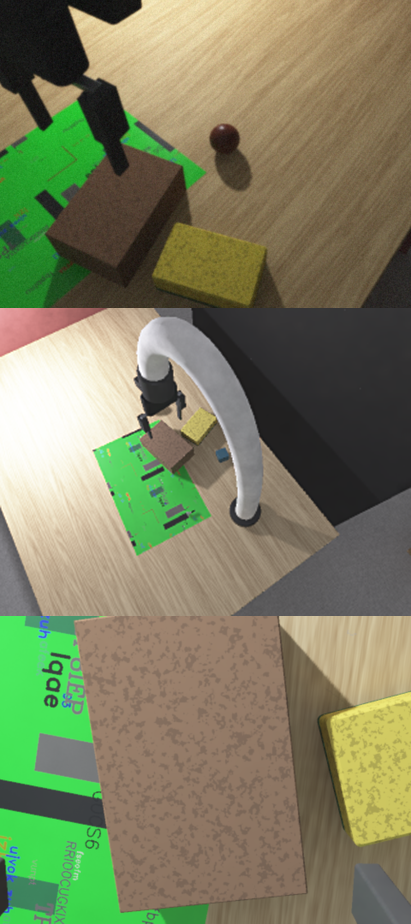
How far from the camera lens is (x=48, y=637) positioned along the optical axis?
286 millimetres

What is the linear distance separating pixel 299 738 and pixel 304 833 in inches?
2.17

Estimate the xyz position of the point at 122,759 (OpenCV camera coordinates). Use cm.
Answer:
(-3.9, -0.5, 24.0)

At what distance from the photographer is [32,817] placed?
302 mm

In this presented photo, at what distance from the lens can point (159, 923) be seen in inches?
12.08

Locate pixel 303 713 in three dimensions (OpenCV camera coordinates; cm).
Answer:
(5.5, -3.2, 28.4)

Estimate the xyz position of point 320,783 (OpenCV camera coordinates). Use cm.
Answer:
(6.6, 0.8, 28.9)

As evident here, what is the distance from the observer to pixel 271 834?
24.1 cm

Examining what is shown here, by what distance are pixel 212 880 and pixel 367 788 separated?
0.090m

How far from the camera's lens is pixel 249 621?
22.8 centimetres

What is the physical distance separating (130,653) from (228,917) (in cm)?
16.5

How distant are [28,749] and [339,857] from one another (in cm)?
19.0

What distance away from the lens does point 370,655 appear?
0.911 feet

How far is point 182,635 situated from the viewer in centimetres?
23.0

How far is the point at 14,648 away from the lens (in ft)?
0.946

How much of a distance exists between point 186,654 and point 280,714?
5.1 cm

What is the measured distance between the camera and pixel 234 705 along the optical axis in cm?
23.3
